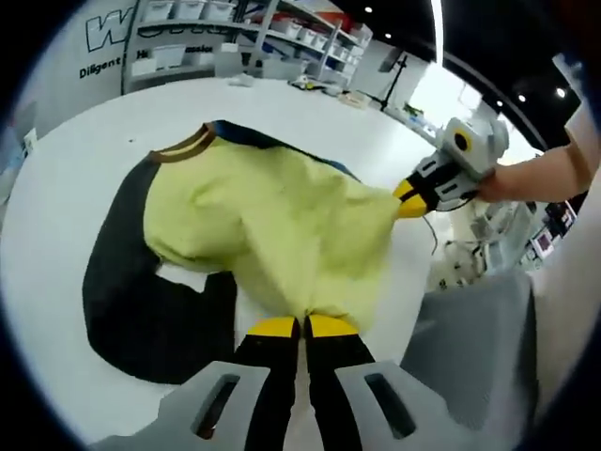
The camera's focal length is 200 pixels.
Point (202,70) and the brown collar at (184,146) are 208.1 centimeters apart.
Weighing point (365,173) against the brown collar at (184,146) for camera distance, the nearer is the brown collar at (184,146).
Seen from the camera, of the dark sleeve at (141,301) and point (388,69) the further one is point (388,69).
